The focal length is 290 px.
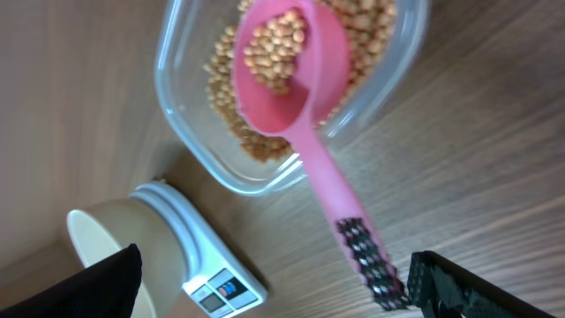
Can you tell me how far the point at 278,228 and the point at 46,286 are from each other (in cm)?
99.8

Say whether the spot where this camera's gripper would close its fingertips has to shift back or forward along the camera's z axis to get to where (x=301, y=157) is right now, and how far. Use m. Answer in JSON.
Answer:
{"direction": "forward", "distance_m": 0.045}

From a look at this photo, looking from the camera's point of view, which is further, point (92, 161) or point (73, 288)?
point (92, 161)

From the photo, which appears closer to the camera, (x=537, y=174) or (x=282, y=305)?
(x=537, y=174)

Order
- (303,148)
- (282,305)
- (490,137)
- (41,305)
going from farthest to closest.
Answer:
(282,305)
(490,137)
(303,148)
(41,305)

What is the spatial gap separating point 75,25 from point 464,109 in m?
0.444

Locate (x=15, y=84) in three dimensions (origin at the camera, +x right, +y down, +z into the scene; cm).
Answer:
(-41.0, -11.5, 44.1)

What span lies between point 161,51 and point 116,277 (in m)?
0.142

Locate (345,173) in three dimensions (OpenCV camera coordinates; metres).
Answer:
(0.051, 0.012, 0.222)

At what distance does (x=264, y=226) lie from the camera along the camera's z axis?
303mm

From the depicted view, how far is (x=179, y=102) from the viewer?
19.7 centimetres

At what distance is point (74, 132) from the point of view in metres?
0.504

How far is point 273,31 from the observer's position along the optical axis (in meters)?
0.170

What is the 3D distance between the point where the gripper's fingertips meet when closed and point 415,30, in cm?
9.4

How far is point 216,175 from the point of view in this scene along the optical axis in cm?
19.2

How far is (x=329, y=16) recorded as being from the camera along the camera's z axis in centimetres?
13.5

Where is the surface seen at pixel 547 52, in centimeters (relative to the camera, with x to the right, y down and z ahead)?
(12.7, -5.0, 13.4)

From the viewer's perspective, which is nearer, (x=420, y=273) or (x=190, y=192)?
(x=420, y=273)

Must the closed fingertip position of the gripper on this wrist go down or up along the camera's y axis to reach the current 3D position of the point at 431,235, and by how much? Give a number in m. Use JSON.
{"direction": "down", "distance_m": 0.020}

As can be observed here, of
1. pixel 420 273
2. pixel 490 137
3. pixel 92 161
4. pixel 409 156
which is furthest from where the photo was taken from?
pixel 92 161

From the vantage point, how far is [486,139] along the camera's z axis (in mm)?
161

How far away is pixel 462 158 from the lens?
0.563 ft

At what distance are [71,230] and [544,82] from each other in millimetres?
468

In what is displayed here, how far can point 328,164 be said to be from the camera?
5.02 inches

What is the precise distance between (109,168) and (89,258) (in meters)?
0.151

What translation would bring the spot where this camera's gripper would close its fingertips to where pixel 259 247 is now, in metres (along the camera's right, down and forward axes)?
(-0.023, 0.065, 0.227)
